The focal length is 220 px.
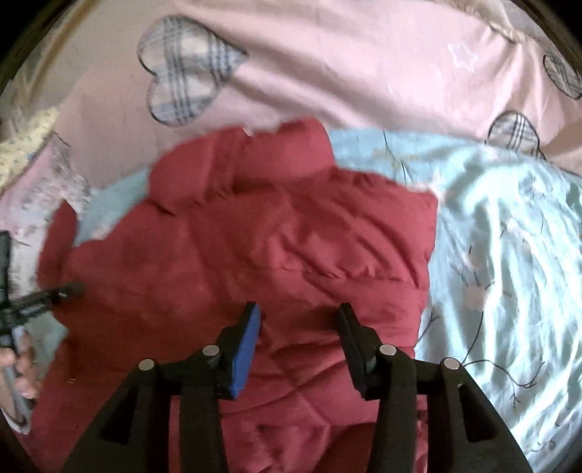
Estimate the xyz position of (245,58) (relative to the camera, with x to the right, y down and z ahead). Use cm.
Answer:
(-7.0, -26.8, 22.5)

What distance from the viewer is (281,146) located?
0.753 ft

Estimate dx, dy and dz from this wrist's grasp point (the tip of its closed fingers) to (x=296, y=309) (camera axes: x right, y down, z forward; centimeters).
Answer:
(0.0, 0.1, 0.5)

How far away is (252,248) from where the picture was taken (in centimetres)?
16.4

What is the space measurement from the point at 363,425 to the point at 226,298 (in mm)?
130

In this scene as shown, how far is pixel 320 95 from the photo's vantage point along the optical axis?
26.3 centimetres

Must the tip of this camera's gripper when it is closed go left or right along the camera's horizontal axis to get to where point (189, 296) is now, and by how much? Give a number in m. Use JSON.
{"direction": "left", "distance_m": 0.085}

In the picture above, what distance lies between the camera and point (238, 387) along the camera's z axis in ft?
0.227

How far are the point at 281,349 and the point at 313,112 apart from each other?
0.313 metres

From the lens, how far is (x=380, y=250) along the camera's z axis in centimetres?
14.0

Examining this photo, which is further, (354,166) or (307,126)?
(354,166)

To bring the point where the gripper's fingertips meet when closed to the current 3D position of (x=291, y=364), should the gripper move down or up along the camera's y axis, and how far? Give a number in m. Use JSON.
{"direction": "down", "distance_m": 0.027}

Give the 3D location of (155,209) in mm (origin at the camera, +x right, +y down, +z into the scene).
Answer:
(-206, -59, 282)

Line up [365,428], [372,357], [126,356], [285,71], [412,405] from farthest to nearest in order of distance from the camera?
[285,71]
[126,356]
[365,428]
[372,357]
[412,405]

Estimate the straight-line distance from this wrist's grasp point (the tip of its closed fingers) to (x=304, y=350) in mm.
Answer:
24

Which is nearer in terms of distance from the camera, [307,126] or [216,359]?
[216,359]

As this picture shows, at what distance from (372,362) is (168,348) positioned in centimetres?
14.2

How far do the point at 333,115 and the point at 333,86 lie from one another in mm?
49

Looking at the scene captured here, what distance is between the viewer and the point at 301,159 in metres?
0.233

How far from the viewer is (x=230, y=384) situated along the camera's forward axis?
0.064 metres

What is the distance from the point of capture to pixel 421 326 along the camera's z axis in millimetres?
158

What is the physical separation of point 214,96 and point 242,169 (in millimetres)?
163

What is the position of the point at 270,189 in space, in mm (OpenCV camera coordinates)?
(-27, -65, 237)

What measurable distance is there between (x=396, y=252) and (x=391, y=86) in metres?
0.254

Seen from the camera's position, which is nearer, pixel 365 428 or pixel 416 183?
pixel 365 428

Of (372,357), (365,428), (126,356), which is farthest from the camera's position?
(126,356)

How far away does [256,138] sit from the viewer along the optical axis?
0.239 meters
